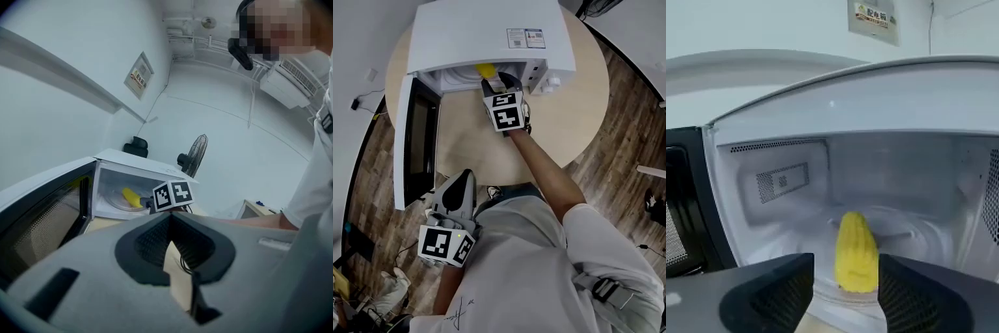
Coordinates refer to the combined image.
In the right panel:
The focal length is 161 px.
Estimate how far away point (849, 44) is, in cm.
86.2
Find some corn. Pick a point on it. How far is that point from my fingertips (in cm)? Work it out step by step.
Where the fingertips would meet: at (837, 254), depth ≈ 10.7 cm
Corn: at (855, 250), depth ≈ 16.3 cm
Forward = object depth - fingertip depth = 16.3 - 10.7 = 5.6 cm
Right of the fingertips ≈ 1.5 cm
Down from the fingertips ≈ 2.4 cm
Distance = √(forward² + right² + down²) = √(5.6² + 1.5² + 2.4²) = 6.3 cm
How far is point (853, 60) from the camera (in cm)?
91.9
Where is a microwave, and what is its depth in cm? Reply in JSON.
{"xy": [879, 103], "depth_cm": 7.4}
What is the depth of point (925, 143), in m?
0.304
